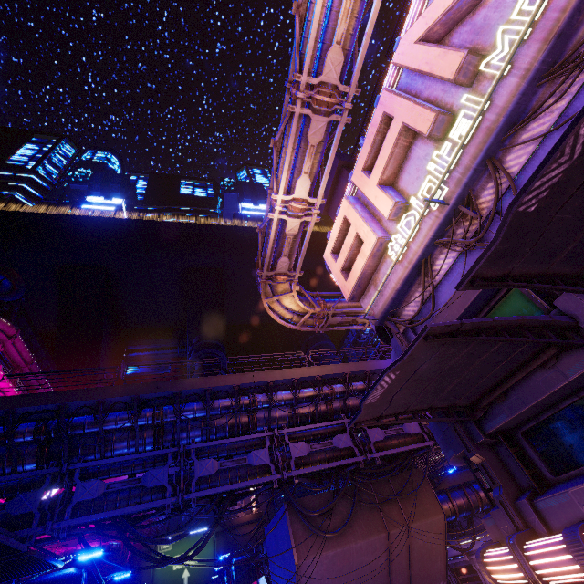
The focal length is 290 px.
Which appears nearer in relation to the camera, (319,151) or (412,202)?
(412,202)

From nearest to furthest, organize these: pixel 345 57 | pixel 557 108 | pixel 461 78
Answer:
pixel 557 108, pixel 461 78, pixel 345 57

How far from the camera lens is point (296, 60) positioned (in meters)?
11.5

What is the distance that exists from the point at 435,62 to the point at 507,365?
8403 millimetres

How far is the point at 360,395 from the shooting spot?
19281 millimetres

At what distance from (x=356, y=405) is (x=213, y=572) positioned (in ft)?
117

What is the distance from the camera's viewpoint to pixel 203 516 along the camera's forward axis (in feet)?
44.6

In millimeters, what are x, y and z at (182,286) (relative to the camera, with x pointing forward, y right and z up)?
(72625, -27348, 1475)

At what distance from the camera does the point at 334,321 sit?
76.6 ft

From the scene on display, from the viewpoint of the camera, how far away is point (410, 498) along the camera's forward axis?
18797 millimetres

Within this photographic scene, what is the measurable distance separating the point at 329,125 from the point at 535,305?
11020mm

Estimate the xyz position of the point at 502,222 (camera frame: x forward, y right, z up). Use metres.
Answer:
(3.81, 2.75, 0.91)

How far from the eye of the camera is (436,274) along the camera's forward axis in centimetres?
941

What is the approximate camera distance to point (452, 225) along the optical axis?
356 inches

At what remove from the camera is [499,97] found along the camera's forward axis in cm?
711

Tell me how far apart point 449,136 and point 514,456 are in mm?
9137

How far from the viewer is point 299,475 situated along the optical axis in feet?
53.1

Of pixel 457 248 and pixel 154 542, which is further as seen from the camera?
pixel 154 542

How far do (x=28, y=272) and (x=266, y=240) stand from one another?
225 ft

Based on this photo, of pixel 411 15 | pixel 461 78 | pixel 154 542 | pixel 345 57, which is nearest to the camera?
pixel 461 78

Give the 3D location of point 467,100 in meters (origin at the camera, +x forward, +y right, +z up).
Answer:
(7.93, 4.77, 5.19)

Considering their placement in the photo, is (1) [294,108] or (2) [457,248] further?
(1) [294,108]

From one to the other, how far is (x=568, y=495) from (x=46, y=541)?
1932 centimetres
